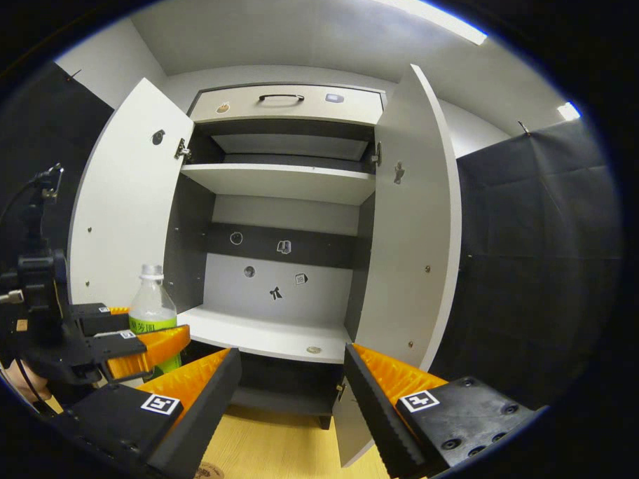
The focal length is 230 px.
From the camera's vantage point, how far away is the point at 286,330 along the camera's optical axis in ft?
1.86

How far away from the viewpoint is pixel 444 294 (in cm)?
18.7

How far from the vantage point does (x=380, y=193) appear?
41.8 cm

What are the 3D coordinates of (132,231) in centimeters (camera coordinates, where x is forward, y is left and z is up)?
(31.8, 35.2, 2.3)

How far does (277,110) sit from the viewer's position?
1.516 ft

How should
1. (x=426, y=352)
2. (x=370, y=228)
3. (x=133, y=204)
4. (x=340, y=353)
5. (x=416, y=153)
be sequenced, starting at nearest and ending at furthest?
(x=426, y=352) → (x=416, y=153) → (x=133, y=204) → (x=340, y=353) → (x=370, y=228)

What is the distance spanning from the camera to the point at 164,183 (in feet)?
1.29

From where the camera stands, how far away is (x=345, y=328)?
0.63 metres

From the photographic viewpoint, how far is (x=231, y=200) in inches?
27.11

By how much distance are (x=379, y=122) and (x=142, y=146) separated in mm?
501

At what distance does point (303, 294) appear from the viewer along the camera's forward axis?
67.0 centimetres

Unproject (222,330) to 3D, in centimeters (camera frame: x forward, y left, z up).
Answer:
(48.5, 24.0, -26.1)

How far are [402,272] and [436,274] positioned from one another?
0.277ft

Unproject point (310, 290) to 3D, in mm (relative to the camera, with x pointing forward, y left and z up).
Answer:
(671, 27, -179)

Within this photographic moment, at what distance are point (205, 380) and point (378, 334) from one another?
0.29m

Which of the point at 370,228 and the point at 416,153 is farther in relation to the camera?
the point at 370,228

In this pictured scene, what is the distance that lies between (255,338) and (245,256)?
0.30 meters

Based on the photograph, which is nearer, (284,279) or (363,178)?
(363,178)

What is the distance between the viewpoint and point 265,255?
2.216 feet

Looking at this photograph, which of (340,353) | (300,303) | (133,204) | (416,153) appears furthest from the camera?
(300,303)

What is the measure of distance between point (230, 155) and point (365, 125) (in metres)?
0.50

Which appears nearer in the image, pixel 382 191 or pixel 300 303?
pixel 382 191

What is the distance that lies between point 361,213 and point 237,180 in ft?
1.23
